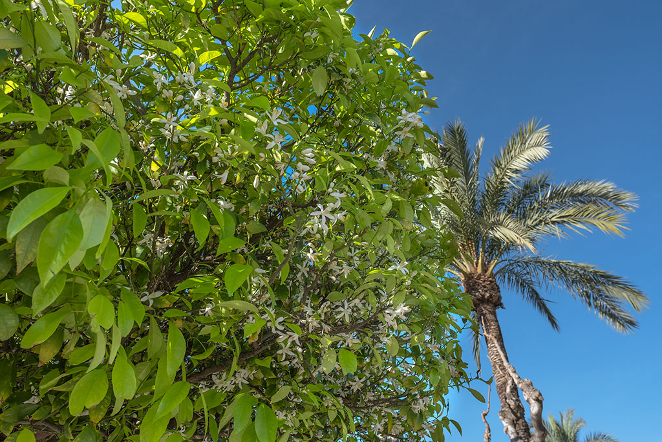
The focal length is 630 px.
Prompt: For a 3 inches opening, is the green leaf near (x=58, y=244) narrow enough?
A: No
B: Yes
Response: B

Prompt: What is the longest measurement of the green leaf near (x=58, y=244)?
A: 28 inches
B: 14 inches
C: 7 inches
D: 3 inches
Response: D

